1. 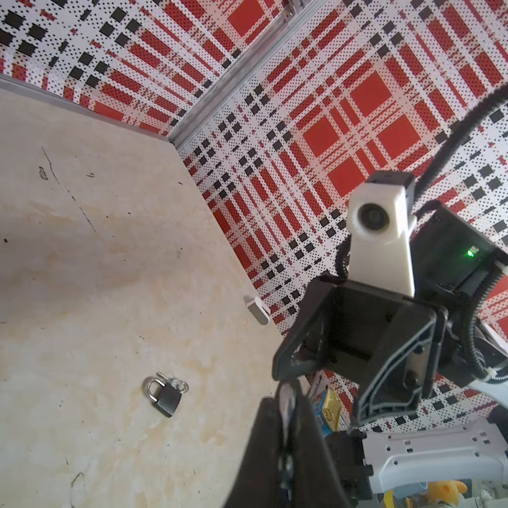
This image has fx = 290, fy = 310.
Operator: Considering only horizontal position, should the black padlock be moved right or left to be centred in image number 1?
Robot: Right
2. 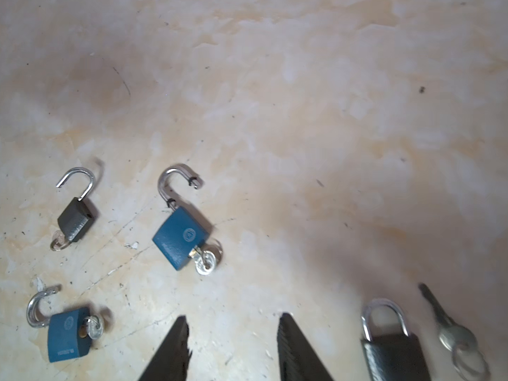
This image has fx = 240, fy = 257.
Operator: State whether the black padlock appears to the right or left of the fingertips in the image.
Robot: Right
